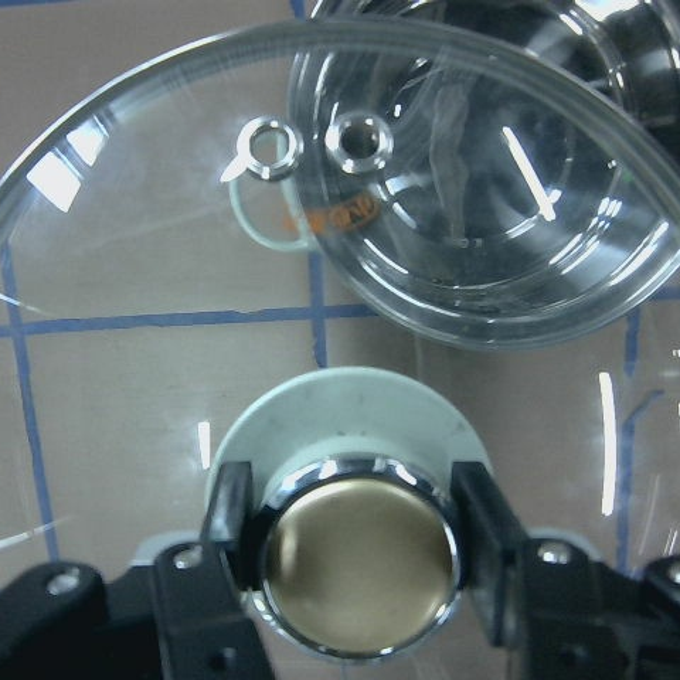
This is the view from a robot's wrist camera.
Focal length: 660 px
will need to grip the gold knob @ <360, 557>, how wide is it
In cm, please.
3.6 cm
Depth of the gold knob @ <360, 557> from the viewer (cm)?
12.9 cm
